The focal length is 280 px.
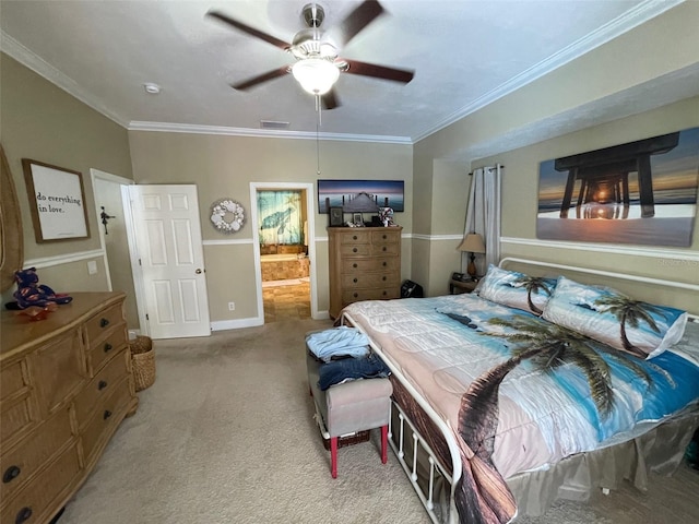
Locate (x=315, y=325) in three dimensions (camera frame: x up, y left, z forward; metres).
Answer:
(-0.97, 0.52, 4.28)

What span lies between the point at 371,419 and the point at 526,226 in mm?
2756

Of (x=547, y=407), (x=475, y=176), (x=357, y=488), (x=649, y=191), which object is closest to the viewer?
(x=547, y=407)

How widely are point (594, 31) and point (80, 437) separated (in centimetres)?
413

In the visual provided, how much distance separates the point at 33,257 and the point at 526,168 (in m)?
4.55

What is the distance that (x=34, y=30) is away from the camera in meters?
1.80

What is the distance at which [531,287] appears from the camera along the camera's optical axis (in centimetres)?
259

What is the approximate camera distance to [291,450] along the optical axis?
1998 millimetres

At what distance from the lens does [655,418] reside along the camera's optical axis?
4.92ft

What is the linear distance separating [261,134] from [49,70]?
210 cm

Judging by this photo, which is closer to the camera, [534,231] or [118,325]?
[118,325]

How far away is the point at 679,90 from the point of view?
1849mm

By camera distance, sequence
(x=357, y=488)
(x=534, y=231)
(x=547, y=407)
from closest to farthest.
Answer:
(x=547, y=407) < (x=357, y=488) < (x=534, y=231)

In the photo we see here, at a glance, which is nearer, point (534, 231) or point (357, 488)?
point (357, 488)

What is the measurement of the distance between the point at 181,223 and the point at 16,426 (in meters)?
2.91

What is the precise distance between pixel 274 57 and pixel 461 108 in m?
2.10

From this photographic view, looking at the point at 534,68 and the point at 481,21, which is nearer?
the point at 481,21

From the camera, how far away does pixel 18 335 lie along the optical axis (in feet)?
4.55

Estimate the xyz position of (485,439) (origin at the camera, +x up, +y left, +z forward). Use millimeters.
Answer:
(-776, -594, 1230)

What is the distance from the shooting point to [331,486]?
1.72m

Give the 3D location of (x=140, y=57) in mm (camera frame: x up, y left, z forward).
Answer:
(1542, 1575, 2119)

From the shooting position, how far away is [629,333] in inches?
71.2

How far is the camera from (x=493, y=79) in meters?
2.52
